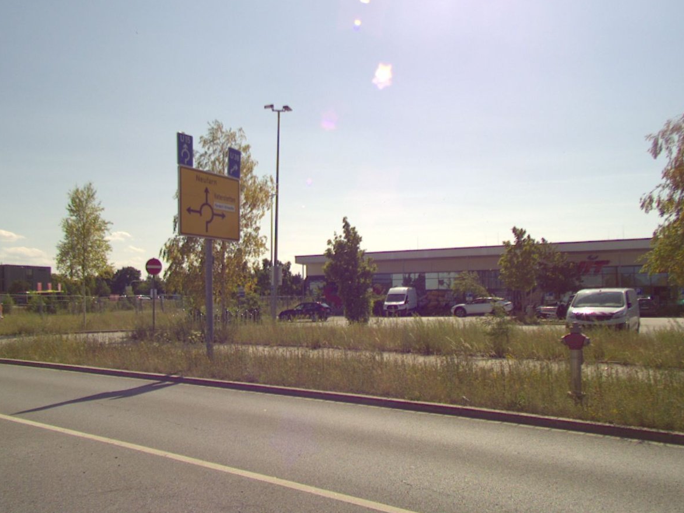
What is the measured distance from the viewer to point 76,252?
81.5 ft

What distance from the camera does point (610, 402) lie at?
760 centimetres

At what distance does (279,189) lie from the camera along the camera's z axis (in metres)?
22.7

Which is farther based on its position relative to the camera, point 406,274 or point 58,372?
point 406,274

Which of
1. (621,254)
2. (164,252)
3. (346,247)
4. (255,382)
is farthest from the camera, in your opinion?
(621,254)

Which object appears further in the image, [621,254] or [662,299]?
[662,299]

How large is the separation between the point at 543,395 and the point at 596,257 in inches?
2172

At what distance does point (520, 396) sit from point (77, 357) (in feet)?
32.9

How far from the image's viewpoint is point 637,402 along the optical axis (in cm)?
727

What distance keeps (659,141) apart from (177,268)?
14886mm

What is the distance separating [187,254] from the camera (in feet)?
66.5

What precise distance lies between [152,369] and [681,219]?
11634 millimetres

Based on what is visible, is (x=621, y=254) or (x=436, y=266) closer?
(x=621, y=254)

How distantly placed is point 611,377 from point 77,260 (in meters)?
22.7

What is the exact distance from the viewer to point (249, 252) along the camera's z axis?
20393 millimetres

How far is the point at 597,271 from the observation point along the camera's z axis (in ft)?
191

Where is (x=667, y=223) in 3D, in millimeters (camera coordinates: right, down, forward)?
(7194, -697, 14099)

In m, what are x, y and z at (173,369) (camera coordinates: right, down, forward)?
(-3.36, 2.17, 11.21)

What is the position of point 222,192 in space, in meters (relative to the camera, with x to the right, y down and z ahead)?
(-2.63, -1.35, 12.59)

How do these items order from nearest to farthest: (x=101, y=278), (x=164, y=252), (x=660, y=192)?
(x=660, y=192), (x=164, y=252), (x=101, y=278)

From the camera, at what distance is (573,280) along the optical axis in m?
59.2

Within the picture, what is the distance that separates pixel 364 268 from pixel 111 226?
475 inches

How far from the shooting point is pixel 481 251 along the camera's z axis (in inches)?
2287
